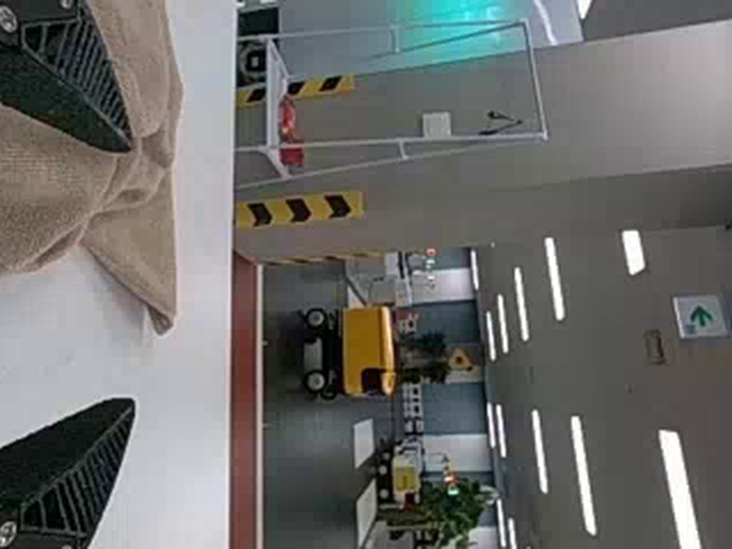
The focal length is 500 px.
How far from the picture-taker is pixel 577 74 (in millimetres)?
2258

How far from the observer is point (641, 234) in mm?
3913

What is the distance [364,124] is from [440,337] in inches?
485.64

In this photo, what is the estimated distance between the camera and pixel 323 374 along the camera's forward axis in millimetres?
4165

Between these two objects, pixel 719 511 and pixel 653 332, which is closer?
pixel 719 511

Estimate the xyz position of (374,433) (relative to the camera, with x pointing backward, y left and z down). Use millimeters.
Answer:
(-8593, -121, 2739)

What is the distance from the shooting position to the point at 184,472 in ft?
1.600

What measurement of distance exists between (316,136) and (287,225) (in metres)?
0.458

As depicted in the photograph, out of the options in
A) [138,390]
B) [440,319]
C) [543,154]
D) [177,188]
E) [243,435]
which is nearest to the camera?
[138,390]

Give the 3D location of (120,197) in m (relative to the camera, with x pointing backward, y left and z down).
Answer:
(-0.376, 0.194, -0.060)

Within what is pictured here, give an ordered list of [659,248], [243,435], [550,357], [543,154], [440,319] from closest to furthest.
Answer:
[543,154] < [243,435] < [659,248] < [550,357] < [440,319]

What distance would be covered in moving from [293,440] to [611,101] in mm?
3006

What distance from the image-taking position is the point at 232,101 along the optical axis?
69.3 cm

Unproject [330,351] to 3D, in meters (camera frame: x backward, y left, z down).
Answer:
(-4.311, 0.316, 0.665)

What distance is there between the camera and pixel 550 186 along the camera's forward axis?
2.217 metres

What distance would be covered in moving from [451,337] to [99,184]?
14189mm

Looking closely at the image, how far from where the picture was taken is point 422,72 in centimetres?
236.3

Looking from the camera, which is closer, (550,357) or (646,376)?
(646,376)

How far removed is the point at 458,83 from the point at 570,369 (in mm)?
4759

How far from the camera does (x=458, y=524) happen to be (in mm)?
8375

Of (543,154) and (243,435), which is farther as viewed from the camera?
(243,435)

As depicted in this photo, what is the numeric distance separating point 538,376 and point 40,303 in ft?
27.342

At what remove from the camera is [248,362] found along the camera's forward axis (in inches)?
114.19
